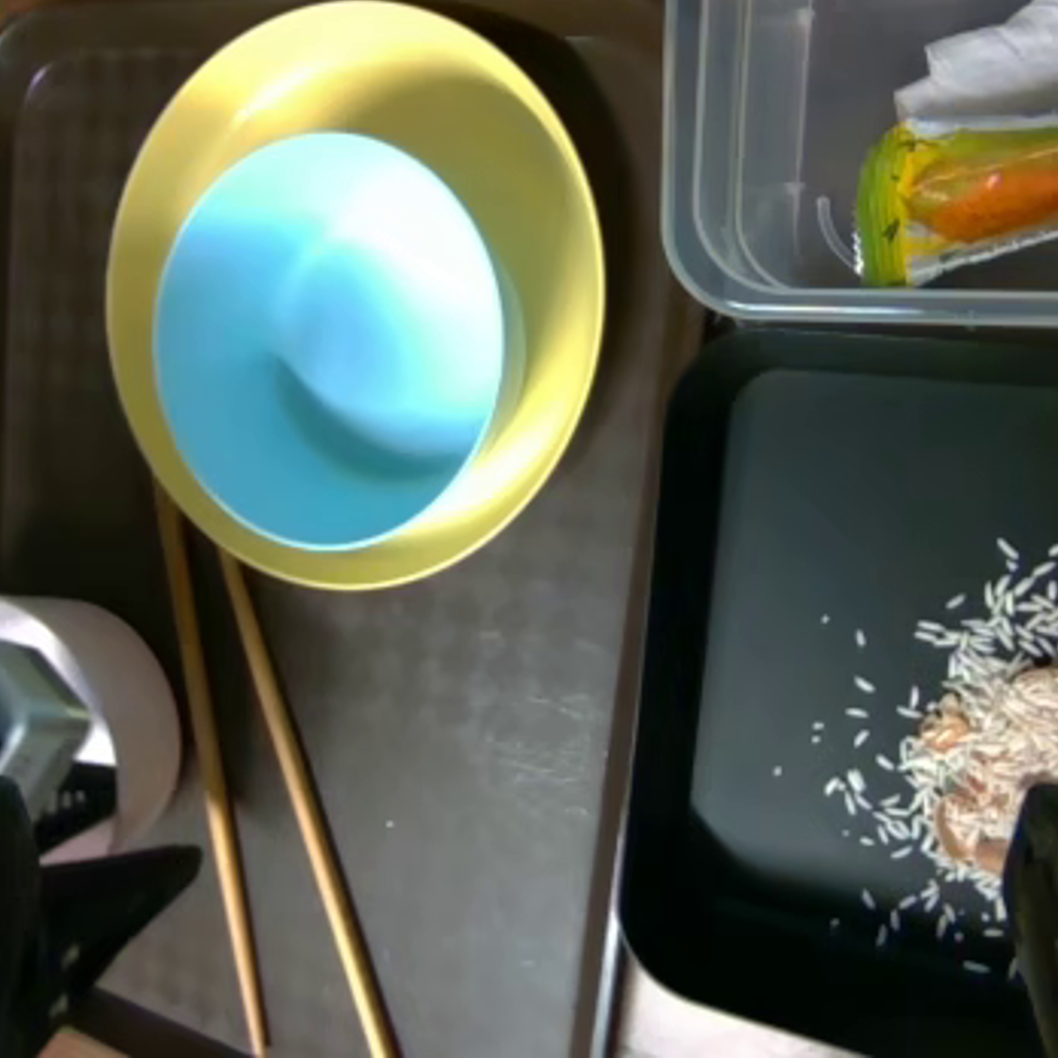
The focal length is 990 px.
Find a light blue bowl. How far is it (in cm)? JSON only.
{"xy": [329, 308], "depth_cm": 33.5}
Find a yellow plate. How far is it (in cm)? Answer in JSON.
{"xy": [372, 68], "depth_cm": 31.5}
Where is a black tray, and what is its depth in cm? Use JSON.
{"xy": [871, 451], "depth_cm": 27.6}
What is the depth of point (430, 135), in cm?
31.6
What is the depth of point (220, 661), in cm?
37.3
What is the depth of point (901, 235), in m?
0.252
